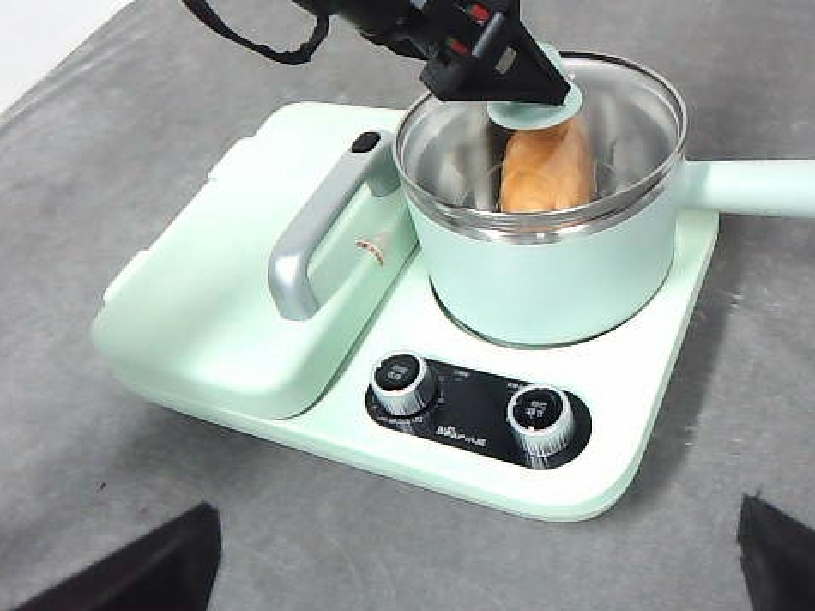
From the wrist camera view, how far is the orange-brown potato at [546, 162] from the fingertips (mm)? The fingertips are 318 millimeters from the orange-brown potato at [546, 162].
